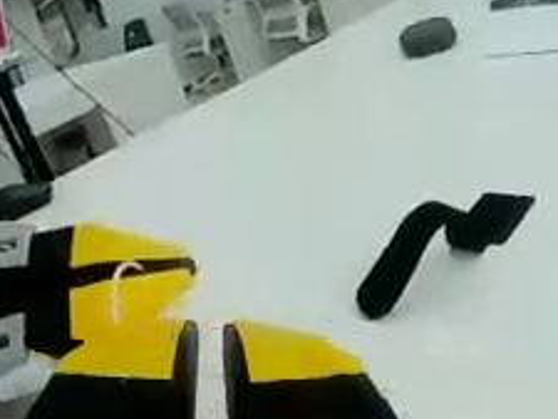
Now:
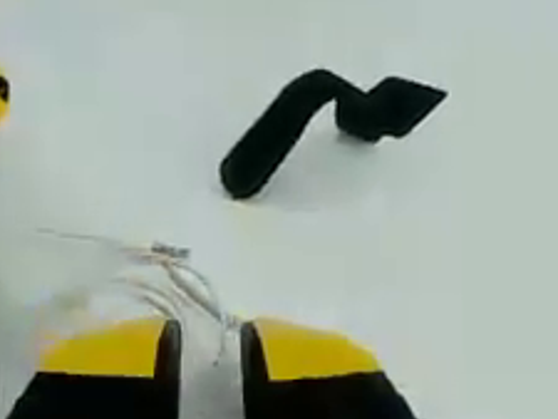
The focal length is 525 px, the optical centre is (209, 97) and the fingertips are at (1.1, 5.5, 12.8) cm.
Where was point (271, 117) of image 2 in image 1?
[393, 250]
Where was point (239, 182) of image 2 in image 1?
[373, 304]
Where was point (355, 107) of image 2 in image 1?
[461, 226]
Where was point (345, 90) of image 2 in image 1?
[451, 214]
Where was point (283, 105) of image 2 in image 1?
[402, 238]
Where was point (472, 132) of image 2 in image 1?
out of view
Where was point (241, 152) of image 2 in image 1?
[372, 281]
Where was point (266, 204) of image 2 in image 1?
[397, 324]
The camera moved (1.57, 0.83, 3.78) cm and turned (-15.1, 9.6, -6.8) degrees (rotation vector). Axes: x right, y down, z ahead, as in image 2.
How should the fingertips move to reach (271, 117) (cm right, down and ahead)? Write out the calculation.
Match in image 1: (393, 250)
Lens distortion: too large to triangulate
Depth by eye ~ 20.6 cm
Right of the camera = (x - centre x) * depth / focal length = (271 - 209) * 20.6 / 525 = 2.4 cm
Down from the camera = (y - centre y) * depth / focal length = (117 - 97) * 20.6 / 525 = 0.8 cm
From the fingertips = (right, down, depth) - fingertips = (2.4, 0.8, 20.6) - (1.1, 5.5, 12.8) = (1.3, -4.7, 7.8) cm
Between the fingers? no
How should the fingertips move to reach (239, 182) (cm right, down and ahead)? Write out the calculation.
Match in image 1: (373, 304)
Lens distortion: too large to triangulate
Depth by eye ~ 20.3 cm
Right of the camera = (x - centre x) * depth / focal length = (239 - 209) * 20.3 / 525 = 1.2 cm
Down from the camera = (y - centre y) * depth / focal length = (182 - 97) * 20.3 / 525 = 3.3 cm
From the fingertips = (right, down, depth) - fingertips = (1.2, 3.3, 20.3) - (1.1, 5.5, 12.8) = (0.1, -2.2, 7.5) cm
Between the fingers? no
